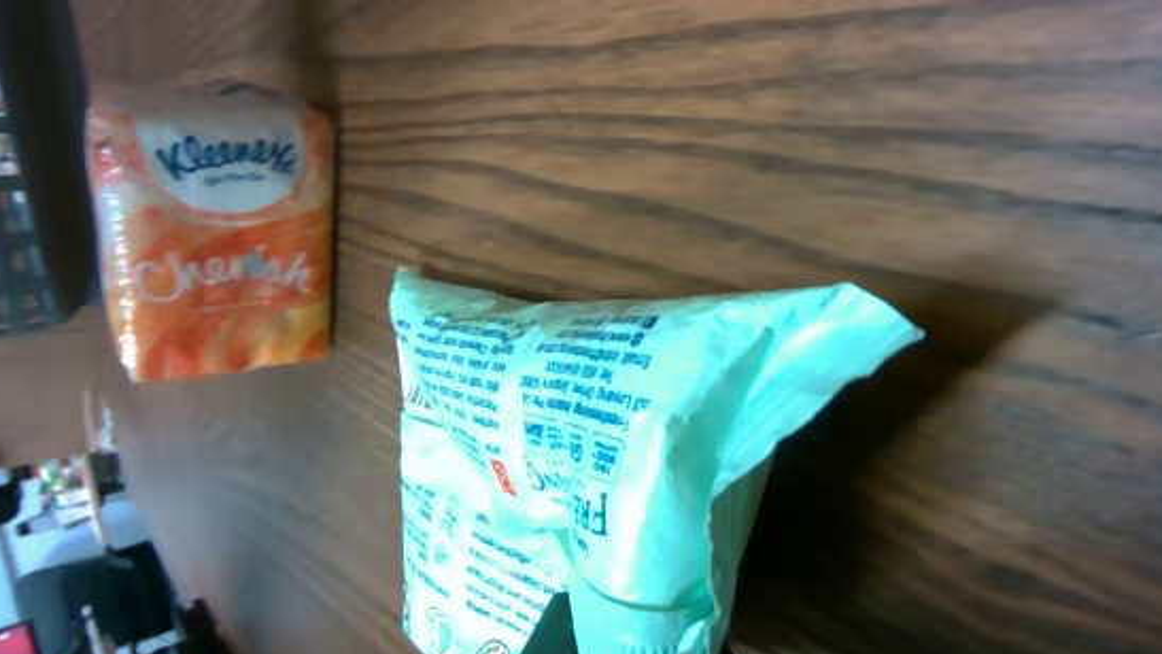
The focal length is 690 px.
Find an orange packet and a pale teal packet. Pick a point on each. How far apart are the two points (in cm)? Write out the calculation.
Orange packet: at (209, 160), depth ≈ 16.7 cm
Pale teal packet: at (619, 404), depth ≈ 7.2 cm
Offset in the image plane ≈ 11.7 cm
Depth offset = 16.7 − 7.2 = 9.5 cm
Straight-line distance = √(offset in the image plane² + depth offset²) = √(11.7² + 9.5²) = 15.1 cm
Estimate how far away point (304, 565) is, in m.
0.292
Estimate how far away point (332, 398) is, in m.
0.227
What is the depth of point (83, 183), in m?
0.487
